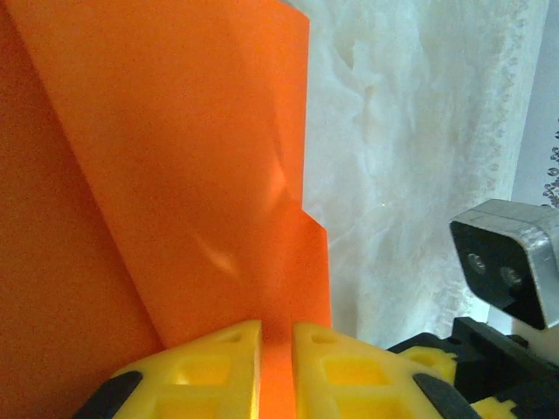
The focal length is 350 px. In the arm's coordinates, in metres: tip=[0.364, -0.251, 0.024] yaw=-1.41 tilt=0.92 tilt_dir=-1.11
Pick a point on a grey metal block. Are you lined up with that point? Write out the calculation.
Grey metal block: pixel (511, 271)
Going straight down, the gripper lands at: (271, 335)
Offset right in the picture ≈ 0.089 m
Offset up in the picture ≈ 0.004 m
Picture right, in the arm's axes = (cos(yaw), sin(yaw)) = (cos(-1.41), sin(-1.41)) = (0.160, -0.987)
Picture up, in the arm's axes = (-sin(yaw), cos(yaw)) = (0.987, 0.160)
Move = offset right * picture right + offset up * picture up = 0.089 * (0.160, -0.987) + 0.004 * (0.987, 0.160) = (0.018, -0.087) m
Goal = tip + move = (0.364, -0.251) + (0.018, -0.087) = (0.382, -0.338) m
Length of the move = sqrt(0.018^2 + (-0.087)^2) = 0.089 m
Lined up (within 0.02 m)? 0.089 >= 0.02, so no
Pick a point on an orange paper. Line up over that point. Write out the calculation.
Orange paper: pixel (175, 157)
Going straight down, the gripper lands at: (271, 335)
Offset right in the picture ≈ -0.026 m
Offset up in the picture ≈ 0.050 m
Picture right, in the arm's axes = (cos(yaw), sin(yaw)) = (cos(-1.41), sin(-1.41)) = (0.160, -0.987)
Picture up, in the arm's axes = (-sin(yaw), cos(yaw)) = (0.987, 0.160)
Move = offset right * picture right + offset up * picture up = -0.026 * (0.160, -0.987) + 0.050 * (0.987, 0.160) = (0.045, 0.034) m
Goal = tip + move = (0.364, -0.251) + (0.045, 0.034) = (0.409, -0.217) m
Length of the move = sqrt(0.045^2 + 0.034^2) = 0.056 m
Lined up before moving (within 0.02 m)? 0.056 >= 0.02, so no
